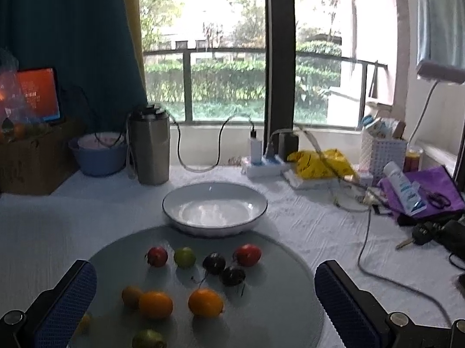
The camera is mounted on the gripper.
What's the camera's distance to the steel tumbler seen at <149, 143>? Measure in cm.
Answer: Roughly 55.0 cm
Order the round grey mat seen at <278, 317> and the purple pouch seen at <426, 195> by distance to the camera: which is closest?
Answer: The round grey mat
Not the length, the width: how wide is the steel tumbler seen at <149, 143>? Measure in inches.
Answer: Roughly 3.6 in
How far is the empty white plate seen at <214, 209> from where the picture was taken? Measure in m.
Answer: Roughly 0.480 m
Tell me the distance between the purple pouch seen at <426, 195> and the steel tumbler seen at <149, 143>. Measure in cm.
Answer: Roughly 59.1 cm
